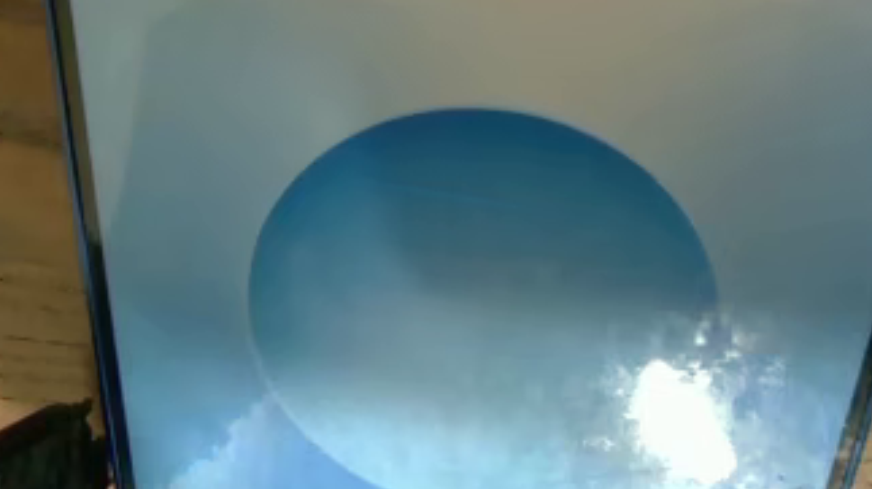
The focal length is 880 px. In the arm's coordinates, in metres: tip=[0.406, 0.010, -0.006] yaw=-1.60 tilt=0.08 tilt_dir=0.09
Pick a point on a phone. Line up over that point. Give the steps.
Phone: at (516, 12)
Going straight down, the gripper lands at: (518, 460)
Gap right in the picture ~ 0.000 m
Gap up in the picture ~ 0.050 m
Picture right, in the arm's axes = (cos(yaw), sin(yaw)) = (cos(-1.60), sin(-1.60)) = (-0.029, -1.000)
Picture up, in the arm's axes = (-sin(yaw), cos(yaw)) = (1.000, -0.029)
Move = gap right * picture right + gap up * picture up = 0.000 * (-0.029, -1.000) + 0.050 * (1.000, -0.029) = (0.050, -0.001) m
Target = tip + move = (0.406, 0.010) + (0.050, -0.001) = (0.456, 0.009) m
Distance to move = sqrt(0.050**2 + (-0.001)**2) = 0.050 m
Lined up before the move (within 0.02 m)? 0.050 >= 0.02, so no
